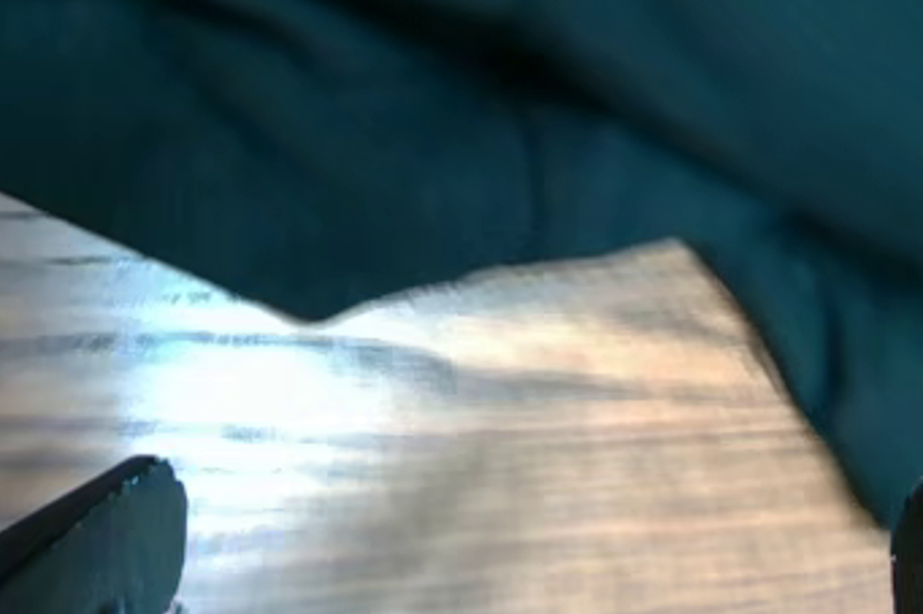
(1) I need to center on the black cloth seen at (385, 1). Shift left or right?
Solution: Left.
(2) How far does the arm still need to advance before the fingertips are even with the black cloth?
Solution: 2.9 inches.
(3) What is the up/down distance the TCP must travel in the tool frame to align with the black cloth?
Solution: 1.5 inches up.
